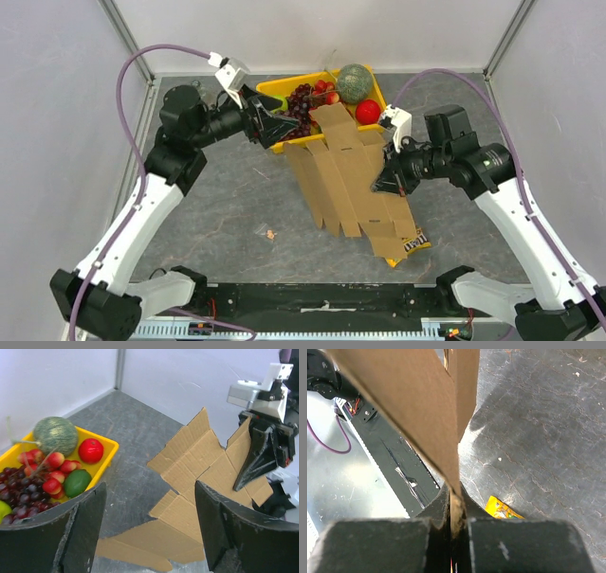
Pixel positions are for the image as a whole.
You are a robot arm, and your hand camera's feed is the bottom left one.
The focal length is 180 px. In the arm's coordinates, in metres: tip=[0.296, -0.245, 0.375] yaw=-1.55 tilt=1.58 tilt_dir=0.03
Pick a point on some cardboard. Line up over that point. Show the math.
Cardboard: at (201, 475)
Going straight down, the gripper lands at: (128, 553)
Offset right in the picture ≈ 0.088 m
Offset up in the picture ≈ 0.074 m
Picture right, in the arm's axes = (cos(yaw), sin(yaw)) = (cos(-1.55), sin(-1.55)) = (0.021, -1.000)
Picture up, in the arm's axes = (-sin(yaw), cos(yaw)) = (1.000, 0.021)
Move = offset right × picture right + offset up × picture up = 0.088 × (0.021, -1.000) + 0.074 × (1.000, 0.021) = (0.076, -0.086) m
Target = tip + move = (0.296, -0.245) + (0.076, -0.086) = (0.372, -0.331) m
Length of the move = √(0.076² + (-0.086)²) = 0.115 m
Already lined up (within 0.02 m)? 0.115 ≥ 0.02, so no
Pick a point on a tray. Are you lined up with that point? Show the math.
Tray: at (104, 466)
Going straight down, the gripper lands at: (128, 553)
Offset right in the picture ≈ -0.082 m
Offset up in the picture ≈ 0.245 m
Picture right, in the arm's axes = (cos(yaw), sin(yaw)) = (cos(-1.55), sin(-1.55)) = (0.021, -1.000)
Picture up, in the arm's axes = (-sin(yaw), cos(yaw)) = (1.000, 0.021)
Move = offset right × picture right + offset up × picture up = -0.082 × (0.021, -1.000) + 0.245 × (1.000, 0.021) = (0.243, 0.087) m
Target = tip + move = (0.296, -0.245) + (0.243, 0.087) = (0.539, -0.158) m
Length of the move = √(0.243² + 0.087²) = 0.258 m
Lined up (within 0.02 m)? 0.258 ≥ 0.02, so no
